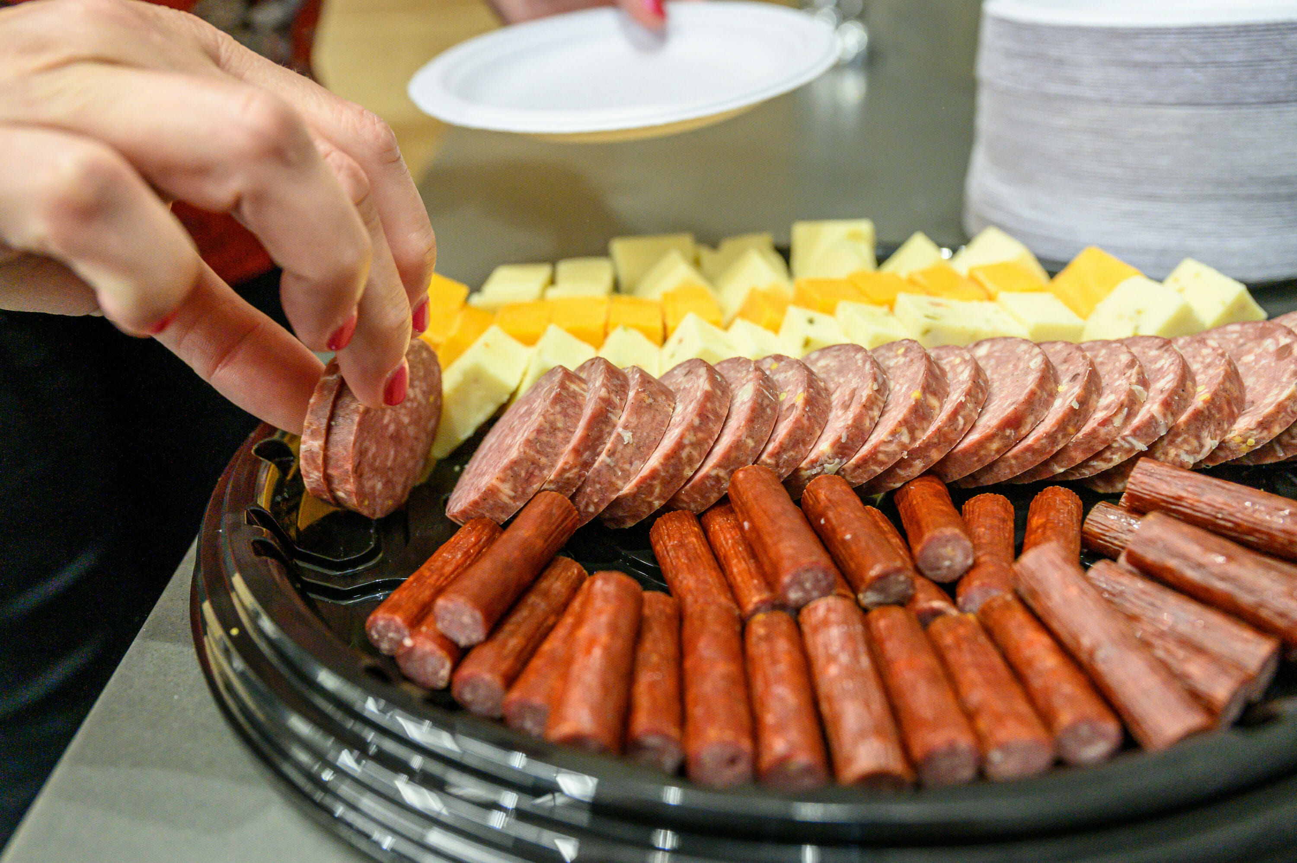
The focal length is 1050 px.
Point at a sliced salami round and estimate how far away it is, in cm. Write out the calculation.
Position in the image: (383, 440)
Opposite edges: (345, 506), (433, 353)
Apparent size = √((433 - 345)² + (506 - 353)²) = 177 px
Physical size ≈ 3.9 cm
Depth = focal length × physical size / apparent size = 1050 × 3.9 / 177 = 23.1 cm
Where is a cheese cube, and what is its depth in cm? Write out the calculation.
Position in the image: (952, 321)
Opposite edges: (894, 313), (1025, 328)
Apparent size = √((1025 - 894)² + (328 - 313)²) = 132 px
Physical size ≈ 3.3 cm
Depth = focal length × physical size / apparent size = 1050 × 3.3 / 132 = 26.2 cm
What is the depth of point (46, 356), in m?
0.24
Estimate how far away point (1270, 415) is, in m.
0.22
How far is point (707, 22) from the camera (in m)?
0.36
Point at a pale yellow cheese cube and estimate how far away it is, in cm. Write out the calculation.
Position in the image: (477, 385)
Opposite edges: (432, 456), (511, 336)
Apparent size = √((511 - 432)² + (456 - 336)²) = 144 px
Physical size ≈ 3.5 cm
Depth = focal length × physical size / apparent size = 1050 × 3.5 / 144 = 25.5 cm
